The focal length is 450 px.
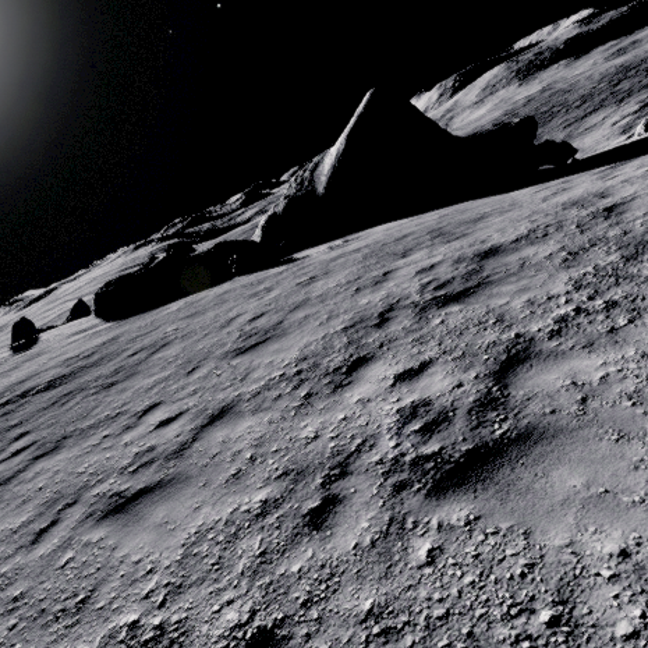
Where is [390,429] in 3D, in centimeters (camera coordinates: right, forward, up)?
(69, 478, -114)

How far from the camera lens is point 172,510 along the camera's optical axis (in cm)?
487

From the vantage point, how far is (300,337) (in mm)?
8396

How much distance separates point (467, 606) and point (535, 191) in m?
13.6

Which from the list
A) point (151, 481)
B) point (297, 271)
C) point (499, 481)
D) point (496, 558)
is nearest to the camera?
point (496, 558)

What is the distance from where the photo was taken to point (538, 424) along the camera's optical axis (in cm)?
409

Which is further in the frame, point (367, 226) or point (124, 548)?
point (367, 226)

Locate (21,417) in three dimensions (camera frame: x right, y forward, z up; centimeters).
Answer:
(-796, 1089, -247)

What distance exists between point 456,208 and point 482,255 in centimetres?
790

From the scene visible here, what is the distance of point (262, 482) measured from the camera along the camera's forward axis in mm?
4732

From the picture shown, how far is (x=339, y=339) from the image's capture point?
25.1 ft

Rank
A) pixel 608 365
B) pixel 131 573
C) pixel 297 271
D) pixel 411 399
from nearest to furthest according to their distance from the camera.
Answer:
pixel 131 573, pixel 608 365, pixel 411 399, pixel 297 271

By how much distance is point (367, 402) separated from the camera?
5.49m

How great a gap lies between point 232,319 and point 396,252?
461cm

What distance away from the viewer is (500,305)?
21.7ft

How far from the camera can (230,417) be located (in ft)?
21.2

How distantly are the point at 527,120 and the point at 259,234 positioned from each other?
2399 centimetres

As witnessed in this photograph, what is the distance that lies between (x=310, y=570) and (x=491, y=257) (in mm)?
6867

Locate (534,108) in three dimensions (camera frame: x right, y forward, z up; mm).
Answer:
(26939, 62581, 27855)

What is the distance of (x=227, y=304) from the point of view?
13.6 m

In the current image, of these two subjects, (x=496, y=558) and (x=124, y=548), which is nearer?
(x=496, y=558)

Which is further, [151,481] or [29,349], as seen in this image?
[29,349]

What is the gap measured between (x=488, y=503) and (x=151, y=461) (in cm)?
461
